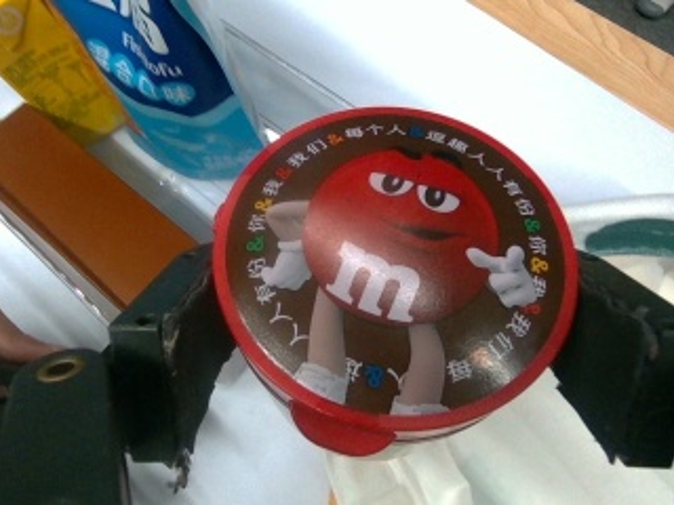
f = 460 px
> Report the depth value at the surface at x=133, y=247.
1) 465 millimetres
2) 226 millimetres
2) 226 millimetres
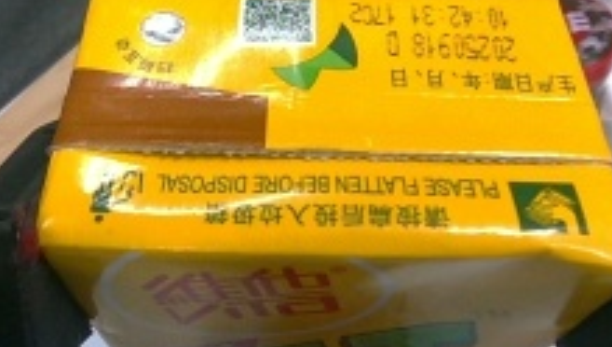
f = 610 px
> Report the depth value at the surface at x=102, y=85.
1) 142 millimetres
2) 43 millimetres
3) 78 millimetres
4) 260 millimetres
3) 78 millimetres
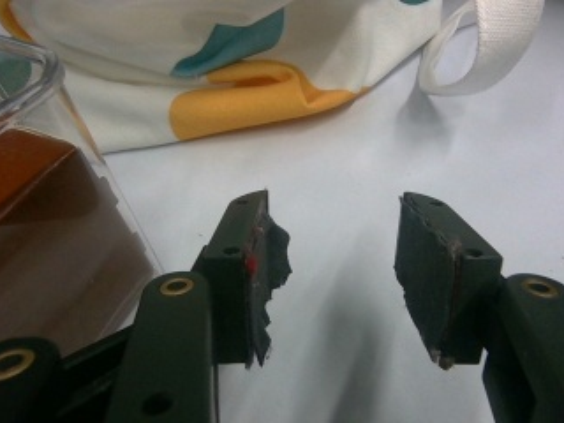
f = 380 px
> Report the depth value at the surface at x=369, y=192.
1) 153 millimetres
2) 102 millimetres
1) 153 millimetres
